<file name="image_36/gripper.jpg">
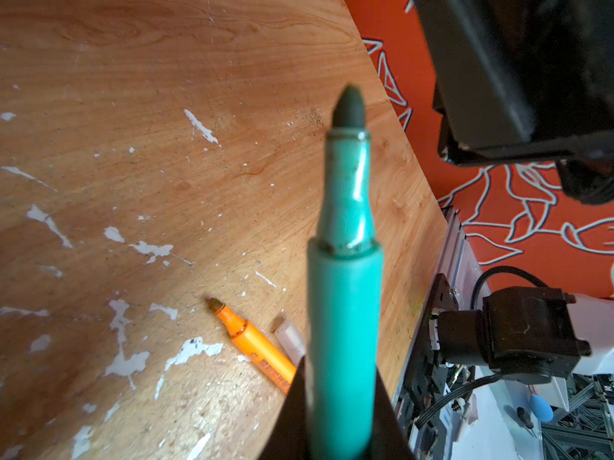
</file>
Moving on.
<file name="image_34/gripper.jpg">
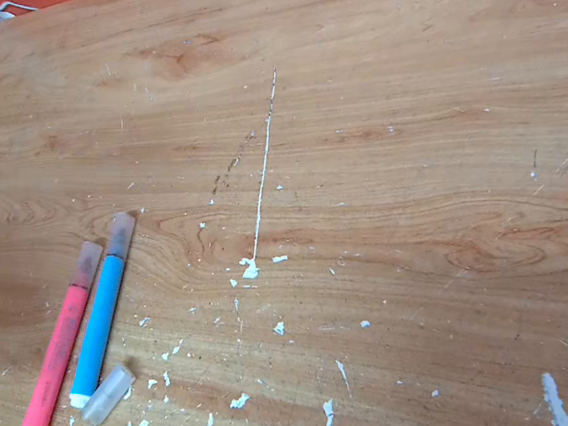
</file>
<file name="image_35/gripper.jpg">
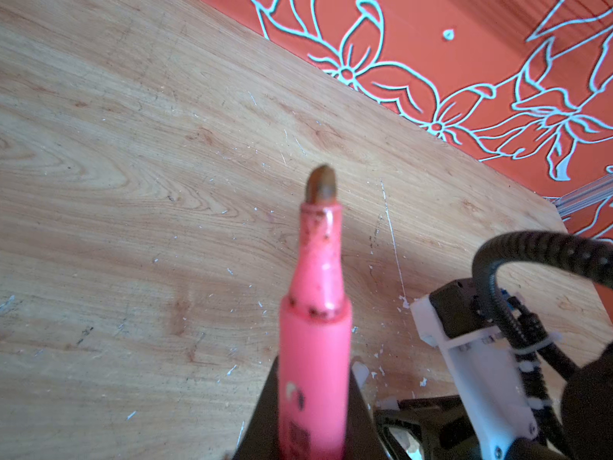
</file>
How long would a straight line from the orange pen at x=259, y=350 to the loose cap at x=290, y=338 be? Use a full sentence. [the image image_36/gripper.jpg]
The segment joining the orange pen at x=259, y=350 and the loose cap at x=290, y=338 has a length of 0.027 metres.
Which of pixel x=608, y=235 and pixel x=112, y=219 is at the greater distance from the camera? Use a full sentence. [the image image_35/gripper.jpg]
As for pixel x=608, y=235 and pixel x=112, y=219, the farther away is pixel x=608, y=235.
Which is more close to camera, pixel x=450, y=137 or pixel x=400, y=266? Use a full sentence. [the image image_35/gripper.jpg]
Between pixel x=450, y=137 and pixel x=400, y=266, the one that comes first in depth is pixel x=400, y=266.
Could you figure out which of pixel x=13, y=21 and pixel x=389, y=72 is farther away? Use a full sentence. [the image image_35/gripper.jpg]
Checking pixel x=13, y=21 against pixel x=389, y=72, the farther from the camera turns out to be pixel x=389, y=72.
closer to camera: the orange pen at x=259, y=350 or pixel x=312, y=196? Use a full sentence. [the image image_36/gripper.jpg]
Checking the orange pen at x=259, y=350 against pixel x=312, y=196, the one with less depth is the orange pen at x=259, y=350.
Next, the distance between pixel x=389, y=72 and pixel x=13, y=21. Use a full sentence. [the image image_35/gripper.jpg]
As the crow flies, pixel x=389, y=72 to pixel x=13, y=21 is 0.514 metres.
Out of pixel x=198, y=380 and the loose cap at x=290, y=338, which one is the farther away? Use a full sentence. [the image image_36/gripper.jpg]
Given pixel x=198, y=380 and the loose cap at x=290, y=338, the farther one from the lens is the loose cap at x=290, y=338.
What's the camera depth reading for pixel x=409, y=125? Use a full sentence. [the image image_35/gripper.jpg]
Seen from the camera, pixel x=409, y=125 lies at a depth of 0.513 metres.
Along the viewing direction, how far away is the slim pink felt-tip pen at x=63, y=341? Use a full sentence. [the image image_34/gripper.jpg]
The slim pink felt-tip pen at x=63, y=341 sits 0.317 metres from the camera.
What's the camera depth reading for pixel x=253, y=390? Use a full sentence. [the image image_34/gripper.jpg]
Pixel x=253, y=390 sits 0.259 metres from the camera.
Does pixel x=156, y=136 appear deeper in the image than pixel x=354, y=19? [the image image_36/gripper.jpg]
no
